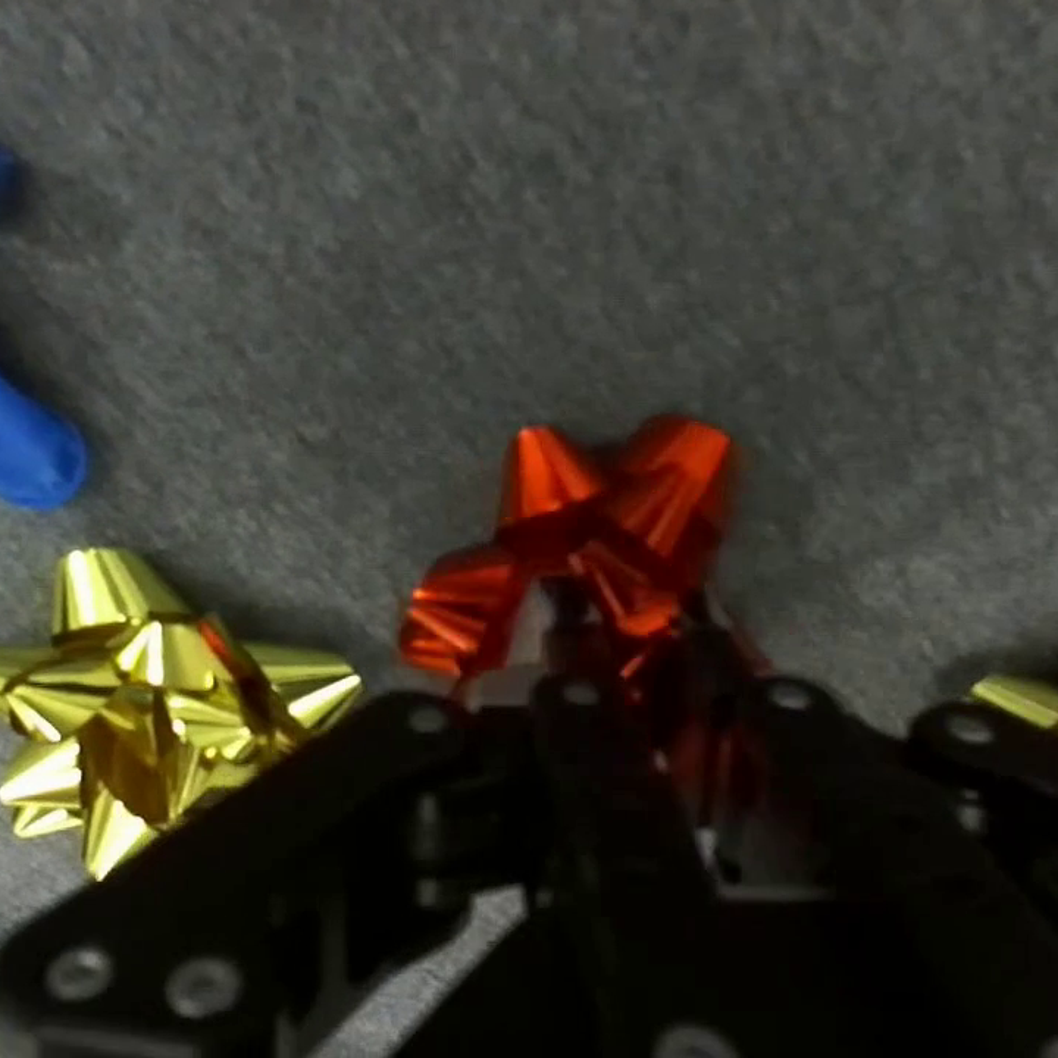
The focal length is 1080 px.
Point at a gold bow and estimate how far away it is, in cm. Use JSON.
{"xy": [157, 697], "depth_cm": 17.9}
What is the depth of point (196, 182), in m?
0.152
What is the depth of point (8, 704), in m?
0.179
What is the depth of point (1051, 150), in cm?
14.2
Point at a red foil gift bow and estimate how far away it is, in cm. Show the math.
Location: (613, 535)
Edge pixels: (502, 504), (677, 621)
Span in pixels = √((677 - 502)² + (621 - 504)²) = 211 px
True span ≈ 3.2 cm
Depth = focal length × true span / span in pixels = 1080 × 3.2 / 211 = 16.4 cm
